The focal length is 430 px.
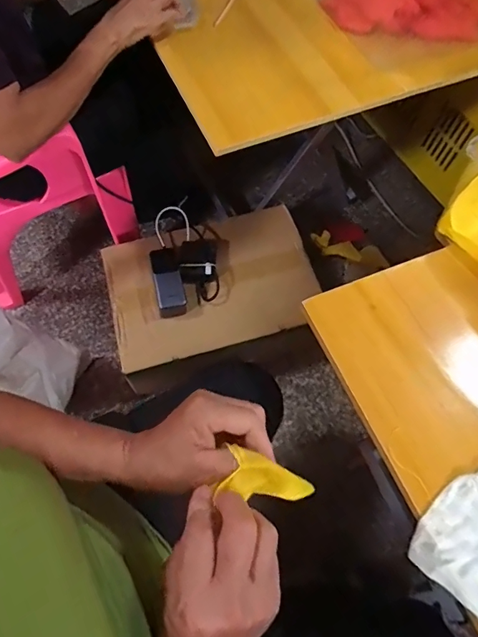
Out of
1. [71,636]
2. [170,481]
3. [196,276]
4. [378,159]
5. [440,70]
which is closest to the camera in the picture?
[71,636]

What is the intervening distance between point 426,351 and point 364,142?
35.56 inches

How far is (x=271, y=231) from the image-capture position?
3.023ft

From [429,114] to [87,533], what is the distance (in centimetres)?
123.9

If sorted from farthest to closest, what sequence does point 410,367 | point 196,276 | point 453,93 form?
point 453,93
point 196,276
point 410,367

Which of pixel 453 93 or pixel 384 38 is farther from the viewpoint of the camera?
pixel 453 93

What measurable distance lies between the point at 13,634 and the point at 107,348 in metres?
0.81

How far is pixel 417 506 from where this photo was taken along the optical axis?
45.5 centimetres

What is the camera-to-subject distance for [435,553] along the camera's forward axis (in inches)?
17.41

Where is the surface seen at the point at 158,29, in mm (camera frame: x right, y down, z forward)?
(-126, -461, 631)

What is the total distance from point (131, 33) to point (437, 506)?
0.72m

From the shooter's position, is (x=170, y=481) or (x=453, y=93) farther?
(x=453, y=93)

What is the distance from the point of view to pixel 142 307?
0.84m

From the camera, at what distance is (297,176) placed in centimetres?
118.8

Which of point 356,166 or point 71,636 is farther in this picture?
point 356,166

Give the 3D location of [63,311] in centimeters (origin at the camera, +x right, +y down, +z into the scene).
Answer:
(-43.1, -2.1, 102.7)

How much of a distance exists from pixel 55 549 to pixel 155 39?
68.7 centimetres

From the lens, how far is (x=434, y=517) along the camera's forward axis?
0.45m

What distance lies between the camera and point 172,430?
33.9 centimetres

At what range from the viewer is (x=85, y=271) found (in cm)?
105.8

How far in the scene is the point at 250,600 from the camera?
289 millimetres

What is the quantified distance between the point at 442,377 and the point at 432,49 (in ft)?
1.73

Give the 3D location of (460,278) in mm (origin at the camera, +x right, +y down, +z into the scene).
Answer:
(266, -53, 560)
